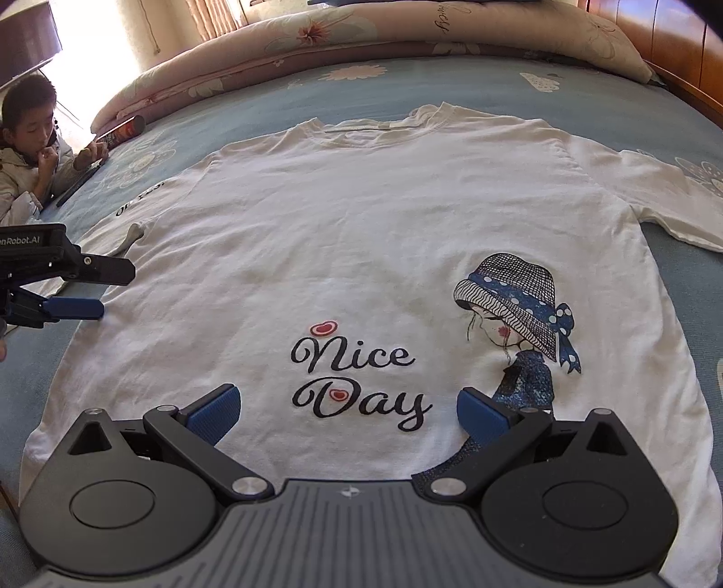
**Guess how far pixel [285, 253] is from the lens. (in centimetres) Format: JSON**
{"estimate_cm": 24.0}

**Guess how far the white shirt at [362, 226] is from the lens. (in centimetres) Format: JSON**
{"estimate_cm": 24.1}

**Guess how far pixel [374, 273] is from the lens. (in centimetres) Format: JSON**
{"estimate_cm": 20.8}

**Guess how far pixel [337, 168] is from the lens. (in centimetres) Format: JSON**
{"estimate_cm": 31.1}

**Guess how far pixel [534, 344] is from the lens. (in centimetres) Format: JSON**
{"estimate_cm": 15.5}

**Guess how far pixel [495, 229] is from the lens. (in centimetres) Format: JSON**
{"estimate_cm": 21.0}

